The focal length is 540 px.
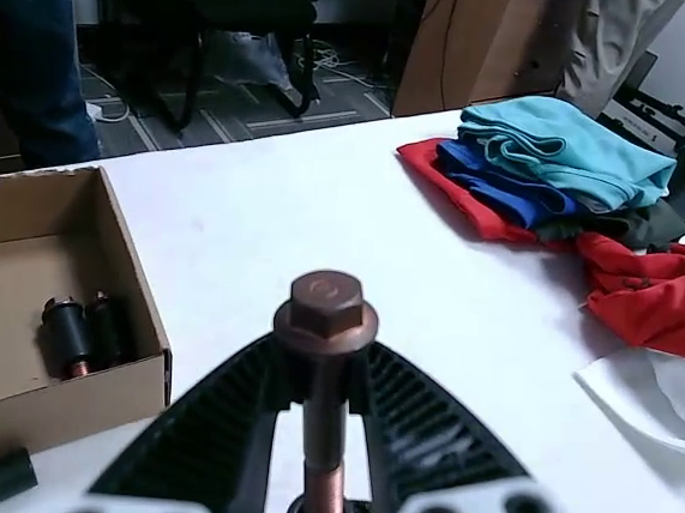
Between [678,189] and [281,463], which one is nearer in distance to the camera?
[281,463]

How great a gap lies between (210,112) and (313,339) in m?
1.95

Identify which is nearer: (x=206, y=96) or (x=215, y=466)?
(x=215, y=466)

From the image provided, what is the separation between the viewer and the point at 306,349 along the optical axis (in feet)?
0.40

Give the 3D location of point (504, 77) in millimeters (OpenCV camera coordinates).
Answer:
(598, -662, 1990)

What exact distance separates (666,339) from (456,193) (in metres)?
0.20

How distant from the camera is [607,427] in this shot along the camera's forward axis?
13.67 inches

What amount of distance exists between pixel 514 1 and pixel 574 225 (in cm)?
154.5

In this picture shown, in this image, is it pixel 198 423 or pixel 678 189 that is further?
pixel 678 189

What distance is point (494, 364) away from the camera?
1.205 feet

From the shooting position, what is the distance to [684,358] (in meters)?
0.35

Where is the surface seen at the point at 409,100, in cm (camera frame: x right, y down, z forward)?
(27.6, -64.3, 221.3)

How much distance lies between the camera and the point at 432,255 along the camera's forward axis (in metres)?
0.44

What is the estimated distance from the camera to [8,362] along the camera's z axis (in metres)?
0.30

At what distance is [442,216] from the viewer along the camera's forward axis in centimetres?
48.0

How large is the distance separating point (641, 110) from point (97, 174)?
2582mm

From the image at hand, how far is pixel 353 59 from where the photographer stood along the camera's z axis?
2542 millimetres

